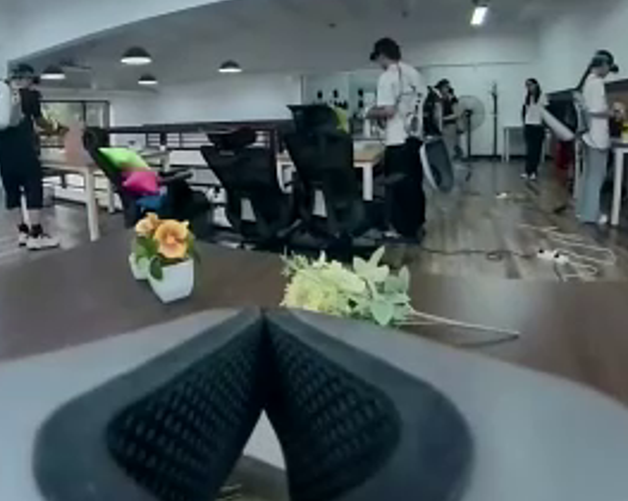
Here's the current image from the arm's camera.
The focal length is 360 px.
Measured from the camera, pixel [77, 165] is 2.4 meters away.
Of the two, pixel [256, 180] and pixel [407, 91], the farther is pixel [407, 91].
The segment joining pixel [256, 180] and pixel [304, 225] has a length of 0.4 meters.
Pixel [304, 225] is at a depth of 2.3 meters.
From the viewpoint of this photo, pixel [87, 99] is 4.4 meters away.
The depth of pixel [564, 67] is 4.2 meters.
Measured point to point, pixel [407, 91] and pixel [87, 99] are 4.6 meters apart.
